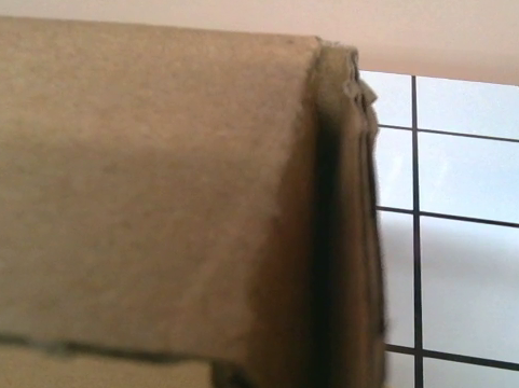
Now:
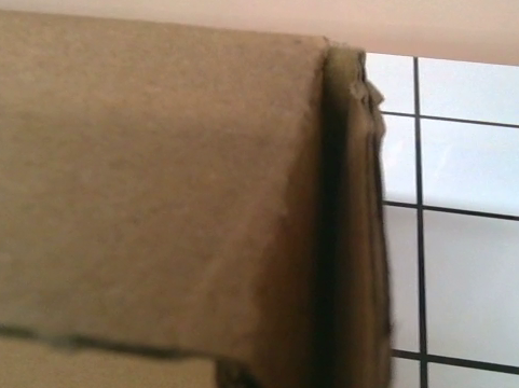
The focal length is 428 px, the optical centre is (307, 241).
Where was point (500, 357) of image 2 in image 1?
[492, 354]
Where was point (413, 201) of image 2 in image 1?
[410, 208]
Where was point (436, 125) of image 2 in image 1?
[433, 139]
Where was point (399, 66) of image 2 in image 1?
[398, 84]
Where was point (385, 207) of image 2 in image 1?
[380, 211]
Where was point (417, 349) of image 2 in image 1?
[412, 346]
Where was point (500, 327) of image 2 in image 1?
[493, 326]
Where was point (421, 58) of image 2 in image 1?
[419, 77]
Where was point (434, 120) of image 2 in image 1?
[431, 133]
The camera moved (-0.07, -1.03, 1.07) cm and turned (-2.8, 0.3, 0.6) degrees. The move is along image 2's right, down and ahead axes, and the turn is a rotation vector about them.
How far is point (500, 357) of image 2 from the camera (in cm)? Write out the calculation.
Match in image 1: (492, 354)
Lens distortion: small
With the camera's turn undone = (492, 354) rotated by (2.8, -0.3, -0.6) degrees = (488, 330)
Shift in y = 330 − 357 = -27 px
Pixels from centre = 330 − 241 = 89 px
Depth = (focal length × move down − pixels from centre × move ahead) ÷ shift = (428 × (-1.03) − 89 × 1.07) ÷ (-27) = (-440.84 − 95.23) ÷ (-27) = -536.07 ÷ (-27) = 19.9 cm
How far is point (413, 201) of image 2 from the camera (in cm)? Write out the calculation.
Match in image 1: (410, 208)
Lens distortion: small
With the camera's turn undone = (410, 208) rotated by (2.8, -0.3, -0.6) degrees = (408, 186)
Shift in y = 186 − 201 = -15 px
Pixels from centre = 186 − 241 = -55 px
Depth = (focal length × move down − pixels from centre × move ahead) ÷ shift = (428 × (-1.03) − (-55) × 1.07) ÷ (-15) = (-440.84 − (-58.85)) ÷ (-15) = -381.99 ÷ (-15) = 25.5 cm
